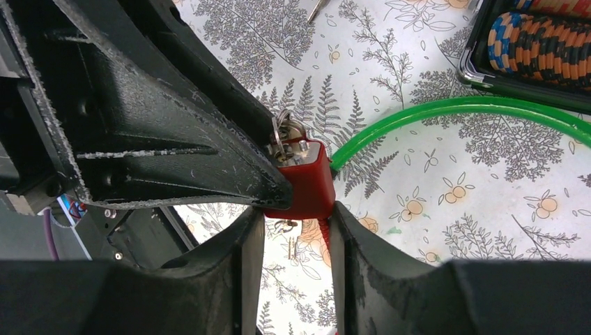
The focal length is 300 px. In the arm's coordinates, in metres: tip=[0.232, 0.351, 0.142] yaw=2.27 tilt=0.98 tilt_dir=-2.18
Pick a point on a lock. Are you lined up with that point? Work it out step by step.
Lock: pixel (302, 163)
Spot straight below the gripper: (296, 208)
Gap right in the image ≈ 0.013 m
Gap up in the image ≈ 0.019 m
Image right, in the arm's axes = (cos(yaw), sin(yaw)) = (cos(2.27), sin(2.27)) = (-0.644, 0.765)
Image up, in the arm's axes = (-sin(yaw), cos(yaw)) = (-0.765, -0.644)
Move = gap right × image right + gap up × image up = 0.013 × (-0.644, 0.765) + 0.019 × (-0.765, -0.644) = (-0.023, -0.002) m
New position = tip + move = (0.232, 0.351) + (-0.023, -0.002) = (0.209, 0.349) m
Distance to move = √((-0.023)² + (-0.002)²) = 0.023 m
Lined up (within 0.02 m)? 0.023 ≥ 0.02, so no
